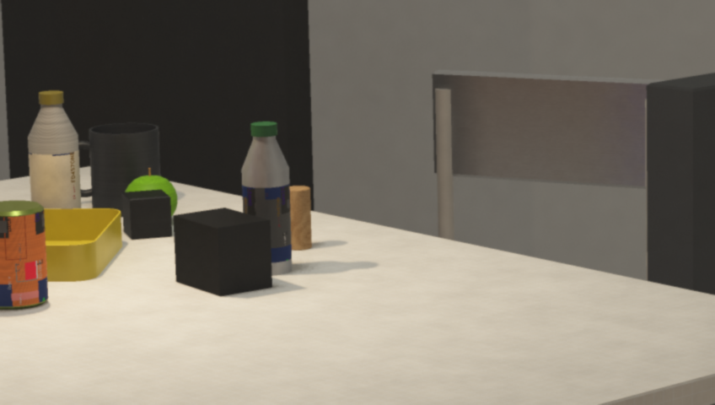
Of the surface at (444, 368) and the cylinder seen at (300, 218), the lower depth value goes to the surface at (444, 368).
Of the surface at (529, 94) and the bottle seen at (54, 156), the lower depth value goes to the bottle seen at (54, 156).
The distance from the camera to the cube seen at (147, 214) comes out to three hundred thirty-one centimetres.
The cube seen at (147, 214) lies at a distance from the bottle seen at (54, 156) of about thirteen centimetres.
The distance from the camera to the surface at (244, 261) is three hundred one centimetres.
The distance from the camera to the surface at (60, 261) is three hundred nine centimetres.
